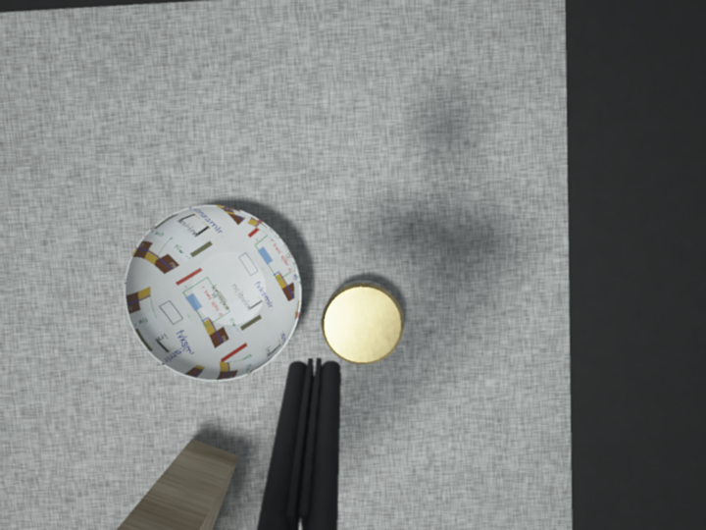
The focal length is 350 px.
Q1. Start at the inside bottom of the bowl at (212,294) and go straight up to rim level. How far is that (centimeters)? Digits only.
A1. 4.5

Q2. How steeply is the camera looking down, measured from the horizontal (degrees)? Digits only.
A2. 86

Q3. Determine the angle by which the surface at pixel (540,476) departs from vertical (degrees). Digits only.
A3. 90

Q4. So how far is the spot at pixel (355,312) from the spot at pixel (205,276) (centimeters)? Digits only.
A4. 17.1

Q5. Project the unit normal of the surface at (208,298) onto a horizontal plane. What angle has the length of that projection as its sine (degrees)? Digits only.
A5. 0

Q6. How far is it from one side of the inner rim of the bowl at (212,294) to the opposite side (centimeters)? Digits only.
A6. 17.0

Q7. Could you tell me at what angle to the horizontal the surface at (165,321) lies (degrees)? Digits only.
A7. 38

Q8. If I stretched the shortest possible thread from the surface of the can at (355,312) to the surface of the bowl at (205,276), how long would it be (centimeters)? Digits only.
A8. 2.3

